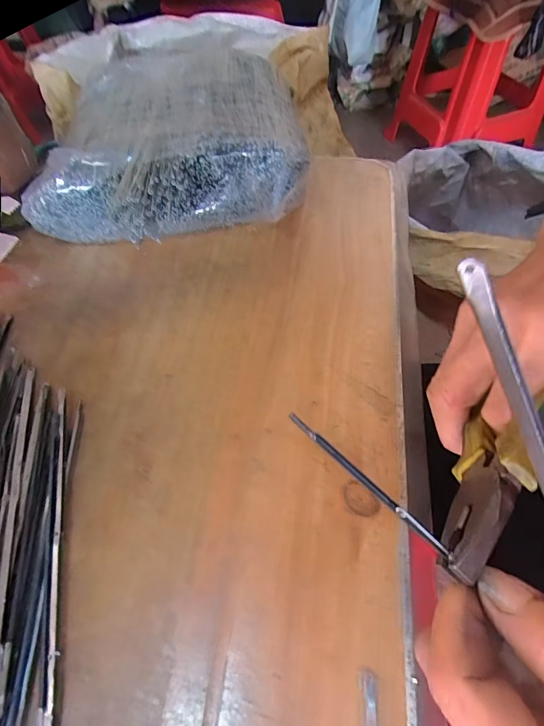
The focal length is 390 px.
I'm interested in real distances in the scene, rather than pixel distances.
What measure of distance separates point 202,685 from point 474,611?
4.99 inches

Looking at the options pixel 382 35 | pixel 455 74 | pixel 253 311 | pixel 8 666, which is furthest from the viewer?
pixel 382 35

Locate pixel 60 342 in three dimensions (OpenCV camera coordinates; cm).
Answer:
(-15.7, -1.5, 28.8)

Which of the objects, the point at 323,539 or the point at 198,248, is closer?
the point at 323,539

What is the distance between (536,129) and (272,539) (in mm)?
1911

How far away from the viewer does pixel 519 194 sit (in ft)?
2.015

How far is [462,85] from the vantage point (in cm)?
125.7

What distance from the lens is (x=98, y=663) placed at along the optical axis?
0.184 m

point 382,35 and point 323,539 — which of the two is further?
point 382,35

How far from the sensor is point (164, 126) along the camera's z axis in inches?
12.08

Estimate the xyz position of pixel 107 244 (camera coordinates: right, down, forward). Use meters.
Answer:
(-0.146, -0.104, 0.342)

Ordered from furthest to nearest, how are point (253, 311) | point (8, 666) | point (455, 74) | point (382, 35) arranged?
point (382, 35), point (455, 74), point (253, 311), point (8, 666)

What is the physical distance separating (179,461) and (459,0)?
5.315 feet

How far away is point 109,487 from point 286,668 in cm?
13.1

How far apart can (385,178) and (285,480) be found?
0.305 meters

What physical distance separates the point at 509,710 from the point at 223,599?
0.125 m

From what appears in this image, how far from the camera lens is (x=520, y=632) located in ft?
0.414

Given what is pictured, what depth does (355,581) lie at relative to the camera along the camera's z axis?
196 millimetres

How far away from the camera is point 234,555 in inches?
8.05

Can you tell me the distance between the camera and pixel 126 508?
21.9cm

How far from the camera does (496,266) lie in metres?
0.396

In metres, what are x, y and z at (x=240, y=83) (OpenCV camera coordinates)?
(-0.027, -0.241, 0.333)

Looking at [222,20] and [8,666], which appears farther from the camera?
[222,20]
